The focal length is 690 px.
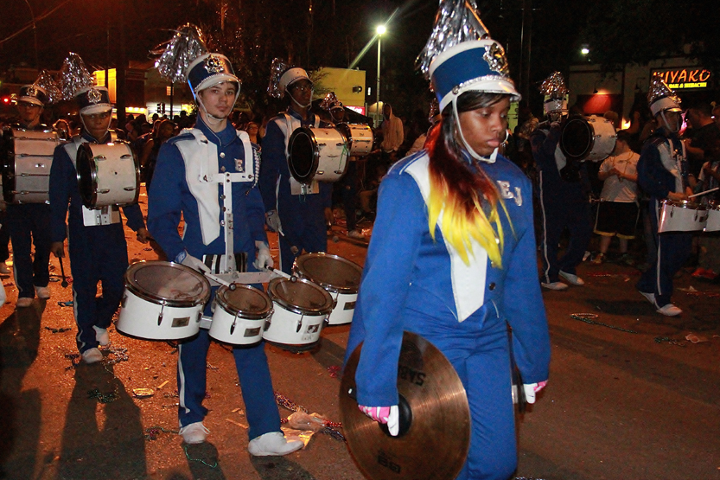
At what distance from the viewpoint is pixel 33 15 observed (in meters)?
37.2

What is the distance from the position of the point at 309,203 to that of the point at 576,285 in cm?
440

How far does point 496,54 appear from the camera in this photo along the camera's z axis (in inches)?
108

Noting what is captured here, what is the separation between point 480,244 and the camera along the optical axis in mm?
2586

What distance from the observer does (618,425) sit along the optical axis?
15.6 ft

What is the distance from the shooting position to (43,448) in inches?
169

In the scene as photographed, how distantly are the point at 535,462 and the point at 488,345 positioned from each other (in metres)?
1.95

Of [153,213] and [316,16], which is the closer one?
[153,213]

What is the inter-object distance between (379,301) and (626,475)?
2.47 m

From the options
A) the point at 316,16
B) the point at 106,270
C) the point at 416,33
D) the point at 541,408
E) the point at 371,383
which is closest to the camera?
the point at 371,383

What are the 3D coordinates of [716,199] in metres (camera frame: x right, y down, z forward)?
(4.99, -0.57, 9.56)

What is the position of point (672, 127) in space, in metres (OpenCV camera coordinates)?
(3.41, -1.22, 7.44)

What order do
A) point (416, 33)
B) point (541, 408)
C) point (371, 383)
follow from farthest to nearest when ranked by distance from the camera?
point (416, 33) → point (541, 408) → point (371, 383)

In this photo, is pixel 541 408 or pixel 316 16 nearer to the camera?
pixel 541 408

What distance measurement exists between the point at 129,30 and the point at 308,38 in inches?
704

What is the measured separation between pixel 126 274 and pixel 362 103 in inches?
1127

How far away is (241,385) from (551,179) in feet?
19.5

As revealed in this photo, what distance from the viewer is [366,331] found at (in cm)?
252

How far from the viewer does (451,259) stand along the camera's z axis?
259 cm

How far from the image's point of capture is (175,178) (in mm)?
4019

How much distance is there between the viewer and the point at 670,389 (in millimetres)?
5450

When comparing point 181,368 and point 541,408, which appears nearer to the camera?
point 181,368

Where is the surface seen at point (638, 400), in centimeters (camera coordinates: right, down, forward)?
(212, 123, 520)
